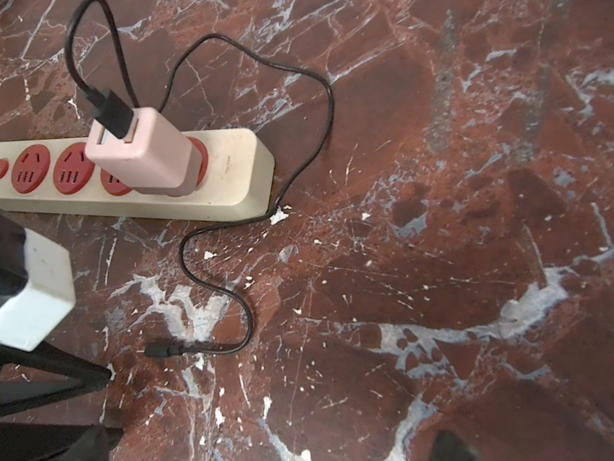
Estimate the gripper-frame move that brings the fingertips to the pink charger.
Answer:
0.056 metres left; 0.031 metres up; 0.118 metres forward
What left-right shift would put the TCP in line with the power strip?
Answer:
0.167 metres left
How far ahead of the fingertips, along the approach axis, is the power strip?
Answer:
0.203 metres
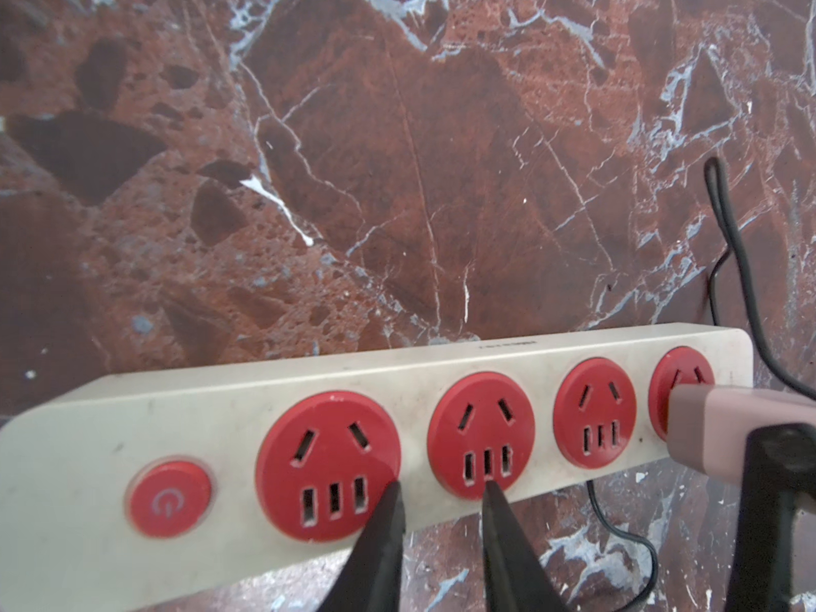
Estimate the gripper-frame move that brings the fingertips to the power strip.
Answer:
0.078 metres left; 0.028 metres up; 0.012 metres back
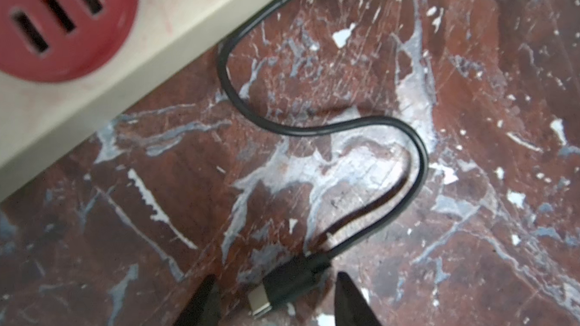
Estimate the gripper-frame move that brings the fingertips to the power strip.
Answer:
0.053 metres left; 0.061 metres up; 0.009 metres back
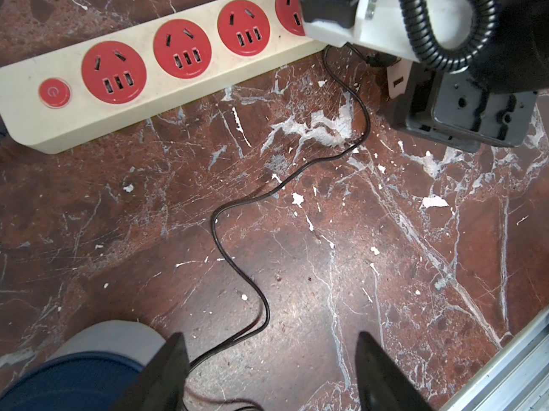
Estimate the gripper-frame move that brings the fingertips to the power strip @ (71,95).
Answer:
0.119 metres left; 0.056 metres up; 0.115 metres forward
